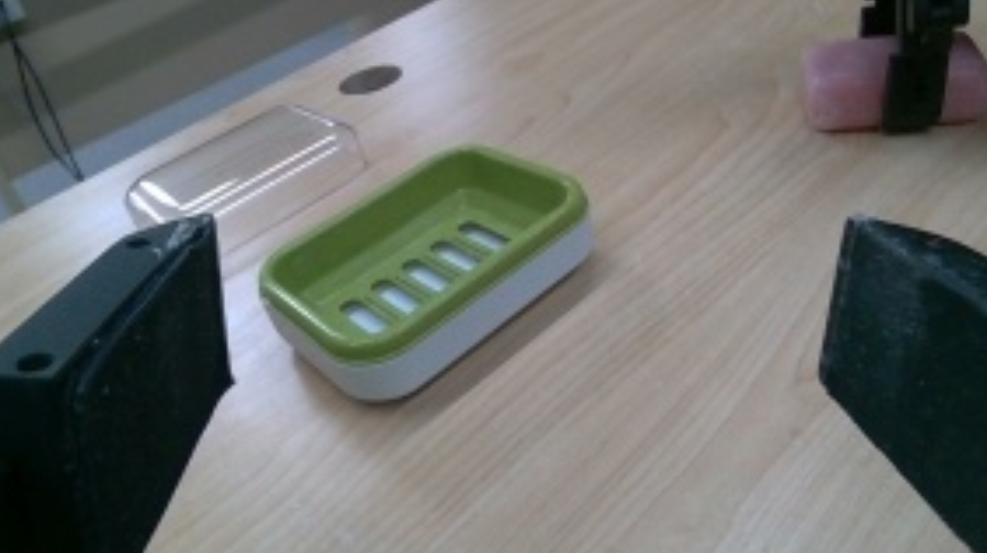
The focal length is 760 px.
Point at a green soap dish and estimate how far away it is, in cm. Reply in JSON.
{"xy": [414, 271], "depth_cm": 34.9}
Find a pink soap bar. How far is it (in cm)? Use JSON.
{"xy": [841, 61], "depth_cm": 36.8}
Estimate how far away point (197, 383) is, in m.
0.093
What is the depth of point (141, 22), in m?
1.497
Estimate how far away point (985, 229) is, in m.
0.301
